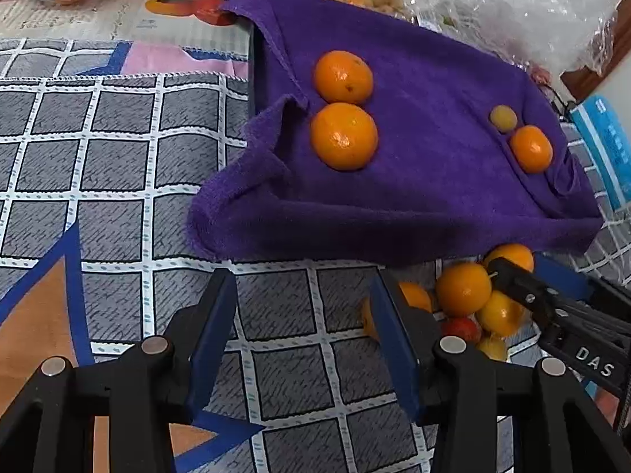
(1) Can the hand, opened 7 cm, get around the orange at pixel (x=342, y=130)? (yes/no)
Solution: yes
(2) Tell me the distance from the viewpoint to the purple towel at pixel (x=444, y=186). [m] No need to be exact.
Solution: 0.24 m
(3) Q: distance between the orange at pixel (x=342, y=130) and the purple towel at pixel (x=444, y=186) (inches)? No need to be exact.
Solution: 4 in
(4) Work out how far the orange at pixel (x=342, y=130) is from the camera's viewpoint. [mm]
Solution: 195 mm
